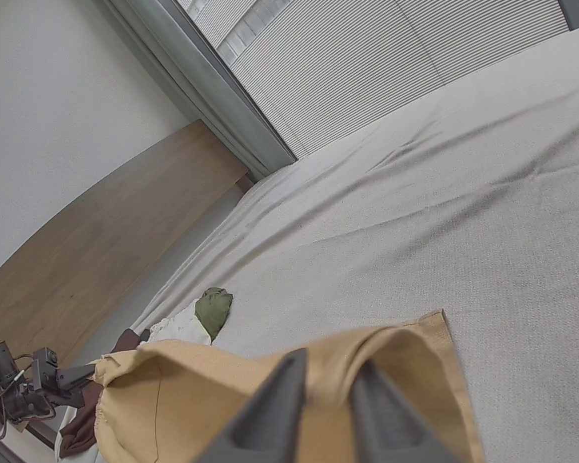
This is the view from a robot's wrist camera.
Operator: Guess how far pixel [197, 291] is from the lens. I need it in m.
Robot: Depth: 0.639 m.
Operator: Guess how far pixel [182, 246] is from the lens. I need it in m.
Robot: Depth: 1.097 m.
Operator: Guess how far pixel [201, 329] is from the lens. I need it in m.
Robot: Depth: 0.416 m.
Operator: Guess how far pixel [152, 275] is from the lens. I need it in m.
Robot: Depth: 0.976 m.
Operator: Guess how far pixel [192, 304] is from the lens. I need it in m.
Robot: Depth: 0.539 m.
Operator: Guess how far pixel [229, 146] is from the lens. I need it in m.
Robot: Depth: 1.304 m.
